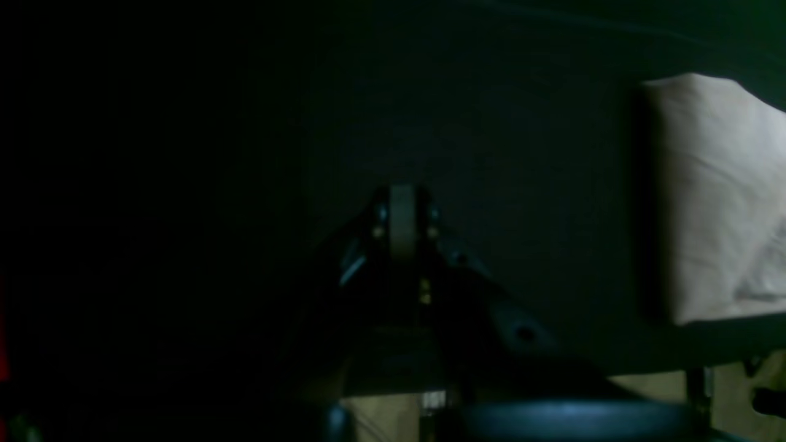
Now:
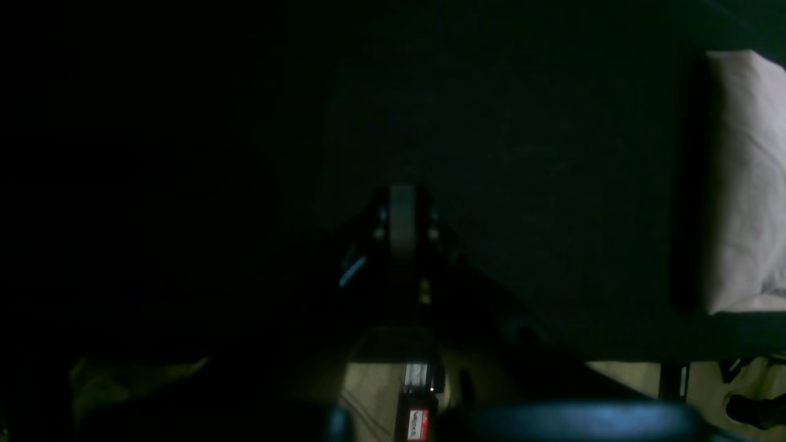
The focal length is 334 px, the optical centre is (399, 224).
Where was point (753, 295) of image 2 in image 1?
[725, 303]
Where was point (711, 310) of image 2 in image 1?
[679, 321]
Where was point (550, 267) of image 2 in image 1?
[515, 297]
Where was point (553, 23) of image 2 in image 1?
[494, 81]
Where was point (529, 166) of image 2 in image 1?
[486, 209]
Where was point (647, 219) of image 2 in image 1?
[604, 243]
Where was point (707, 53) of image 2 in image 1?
[643, 83]
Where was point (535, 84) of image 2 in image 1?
[484, 136]
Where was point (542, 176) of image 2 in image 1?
[499, 216]
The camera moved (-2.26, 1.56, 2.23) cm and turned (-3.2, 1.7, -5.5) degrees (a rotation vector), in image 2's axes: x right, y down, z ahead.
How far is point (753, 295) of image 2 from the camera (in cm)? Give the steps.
Same point in image 1: (725, 303)
Lens distortion: too large to triangulate
Depth ≈ 21.5 cm
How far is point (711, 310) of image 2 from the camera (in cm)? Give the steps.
Same point in image 1: (679, 321)
Lens distortion: small
Corrected for the turn = (679, 321) rotated by (3.2, -1.7, 5.5) degrees = (649, 324)
Disparity in x = 649 - 711 = -62 px
Pixels from centre = 649 - 399 = 250 px
Depth = (focal length × move right - pixels from centre × move ahead) / disparity = (334 × (-2.26) - 250 × 2.23) / (-62) = (-754.84 - 557.5) / (-62) = -1312.34 / (-62) = 21.2 cm
